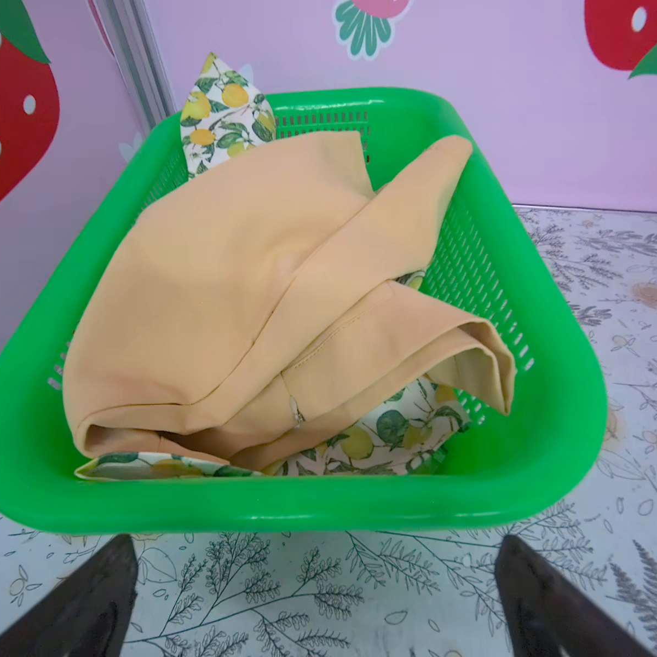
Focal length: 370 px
Please give the horizontal and the vertical move that line up the jaws with the mustard-yellow skirt at column 235, row 272.
1: right 0.053 metres, then up 0.020 metres
2: left 0.053 metres, then up 0.020 metres
3: right 0.053 metres, then down 0.020 metres
4: left 0.053 metres, then down 0.020 metres
Answer: 2: left 0.053 metres, then up 0.020 metres
how far to the lemon-print skirt at column 225, row 107 from gripper tips in each direction
1: left 0.081 metres, then down 0.112 metres, then forward 0.301 metres
2: right 0.081 metres, then down 0.112 metres, then forward 0.301 metres
3: right 0.081 metres, then up 0.112 metres, then forward 0.301 metres
4: left 0.081 metres, then up 0.112 metres, then forward 0.301 metres
Answer: 4: left 0.081 metres, then up 0.112 metres, then forward 0.301 metres
How far away along the pointing direction is the mustard-yellow skirt at column 235, row 272 from the gripper fingertips?
1: 0.159 metres
2: 0.098 metres
3: 0.061 metres
4: 0.037 metres
Answer: 1: 0.159 metres
